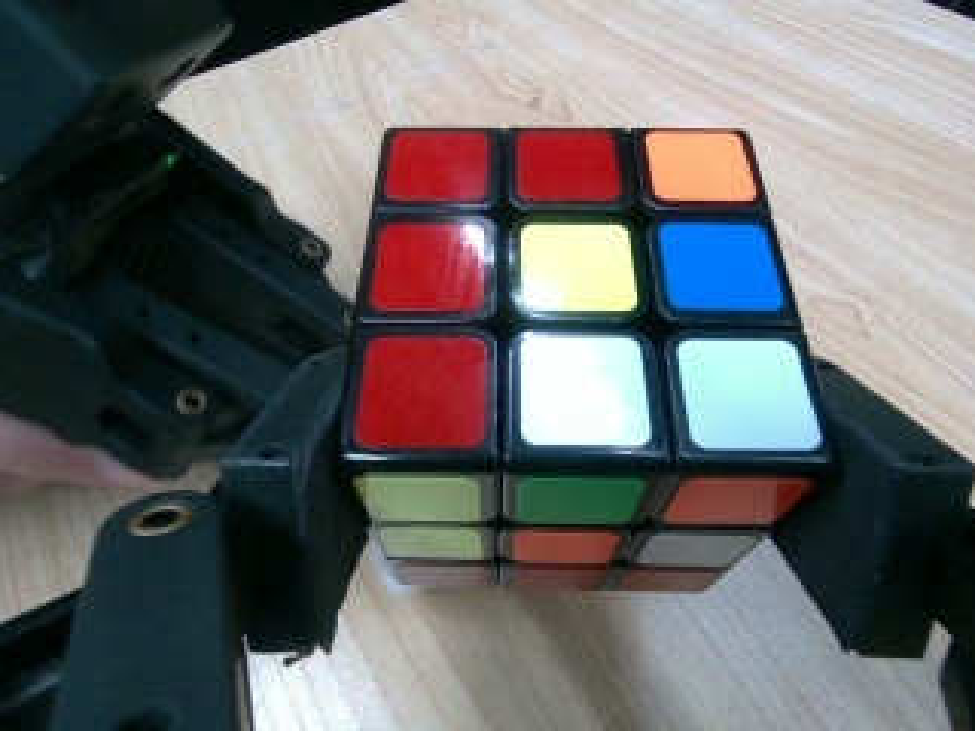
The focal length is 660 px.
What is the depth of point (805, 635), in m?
0.153
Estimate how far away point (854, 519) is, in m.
0.070
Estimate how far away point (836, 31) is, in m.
0.318
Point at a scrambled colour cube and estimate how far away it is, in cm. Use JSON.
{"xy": [583, 306], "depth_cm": 7.8}
